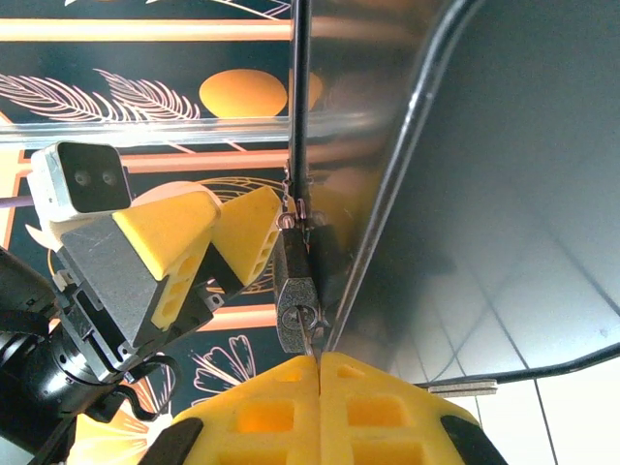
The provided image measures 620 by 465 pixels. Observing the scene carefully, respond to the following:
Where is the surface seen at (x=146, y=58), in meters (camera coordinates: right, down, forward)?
(-0.292, -0.318, 0.679)

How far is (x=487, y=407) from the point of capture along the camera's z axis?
0.349 meters

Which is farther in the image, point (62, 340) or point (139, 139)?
point (139, 139)

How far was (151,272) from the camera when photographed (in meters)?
0.152

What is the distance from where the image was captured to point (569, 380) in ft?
0.813

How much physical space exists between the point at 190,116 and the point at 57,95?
25.0 cm

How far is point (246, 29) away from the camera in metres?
0.640

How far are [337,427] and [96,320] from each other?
0.511ft

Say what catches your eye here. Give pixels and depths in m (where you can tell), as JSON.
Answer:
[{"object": "padlock", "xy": [293, 295], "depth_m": 0.131}, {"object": "key", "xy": [308, 341]}]

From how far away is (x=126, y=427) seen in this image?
0.671 metres

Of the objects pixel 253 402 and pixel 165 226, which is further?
pixel 165 226

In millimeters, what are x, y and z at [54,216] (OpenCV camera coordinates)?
(-143, -11, 213)

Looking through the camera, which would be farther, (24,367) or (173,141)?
(173,141)

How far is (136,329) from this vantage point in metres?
0.158

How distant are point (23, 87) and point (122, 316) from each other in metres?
0.781

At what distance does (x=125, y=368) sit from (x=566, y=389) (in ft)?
0.886

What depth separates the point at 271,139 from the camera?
872 millimetres

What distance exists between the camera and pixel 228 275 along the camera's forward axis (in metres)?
0.244
